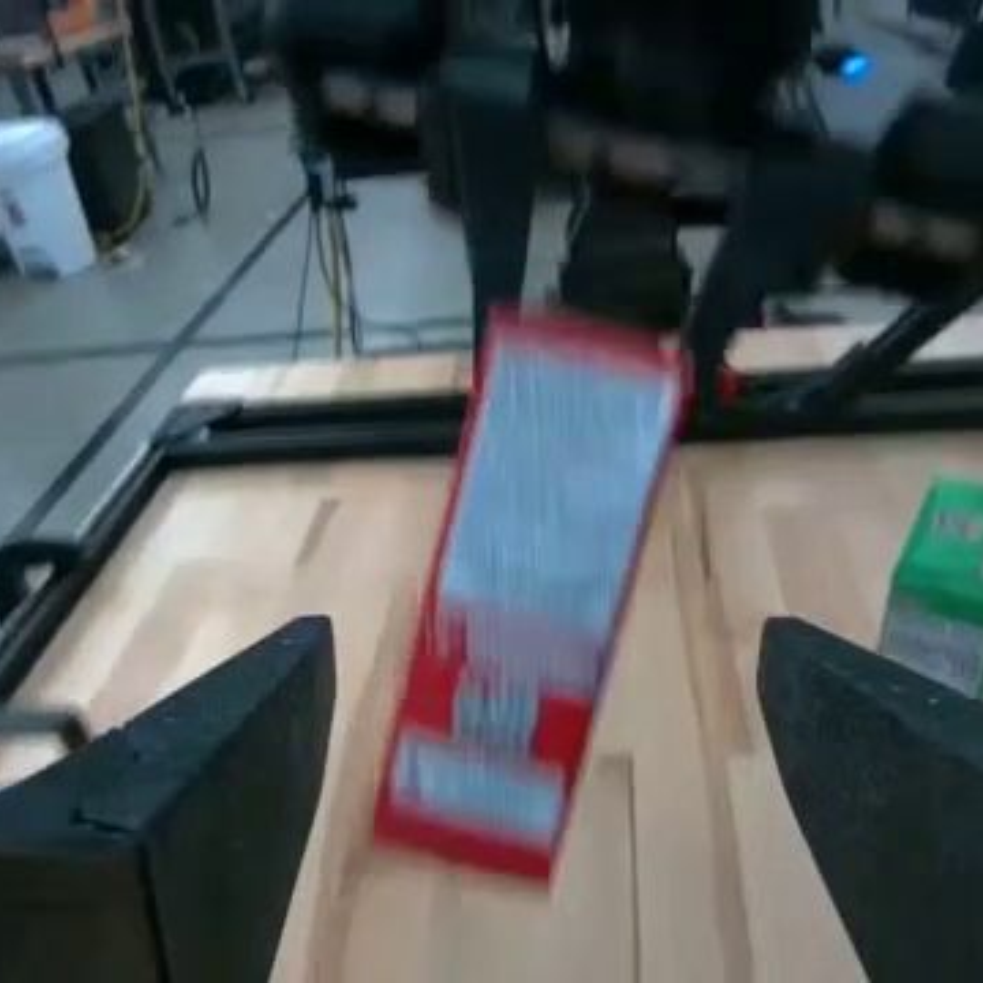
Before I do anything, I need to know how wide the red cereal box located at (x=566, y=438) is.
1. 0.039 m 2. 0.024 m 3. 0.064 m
1
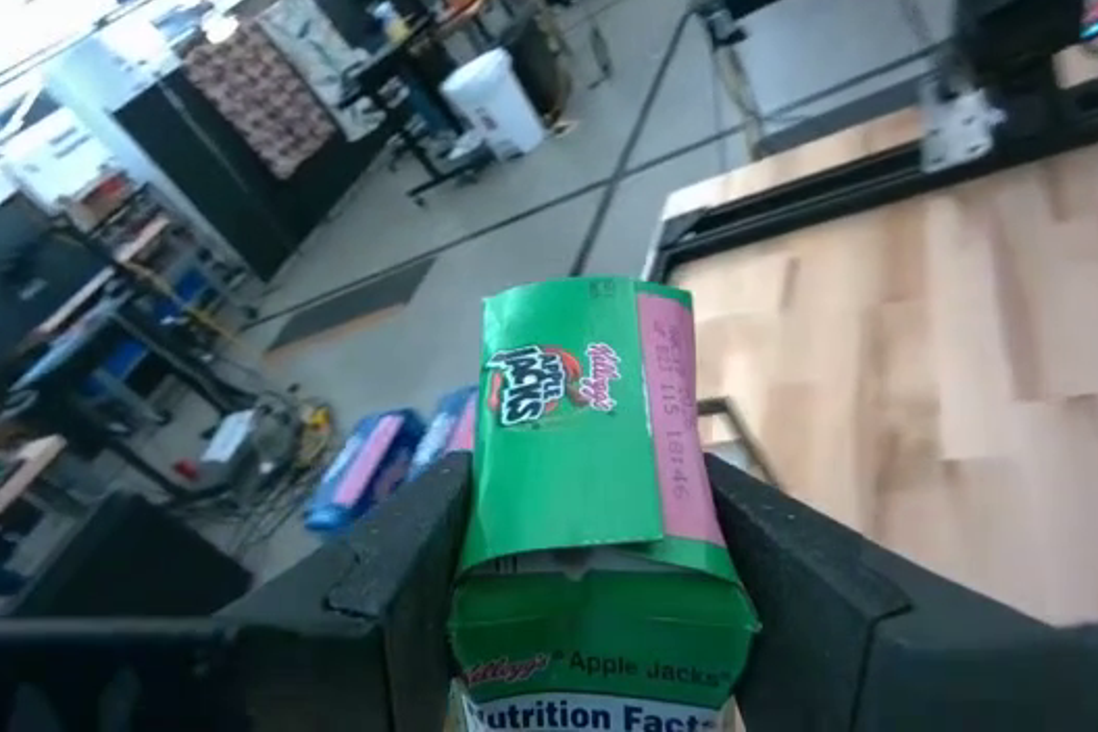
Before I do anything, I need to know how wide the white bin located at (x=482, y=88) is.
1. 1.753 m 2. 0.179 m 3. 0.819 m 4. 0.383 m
4
